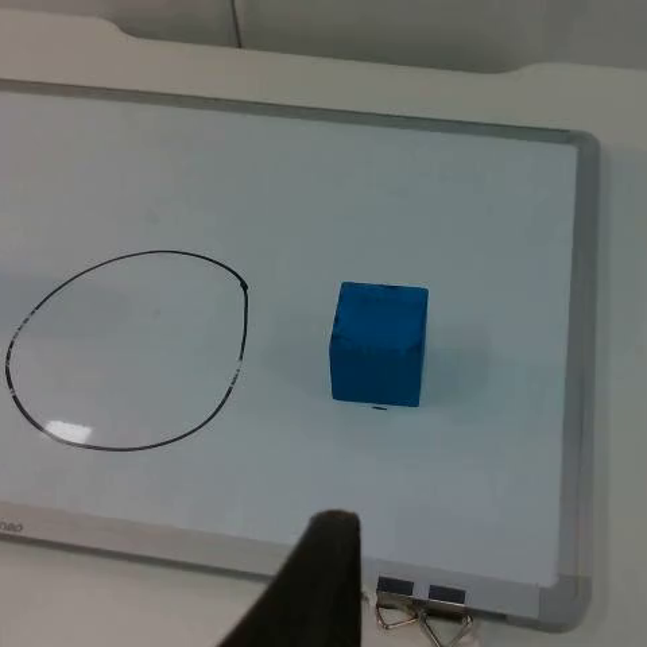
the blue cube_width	4.9 centimeters
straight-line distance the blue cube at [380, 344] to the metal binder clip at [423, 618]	13.8 centimeters
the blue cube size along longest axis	6.9 centimeters
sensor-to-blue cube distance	43.1 centimeters
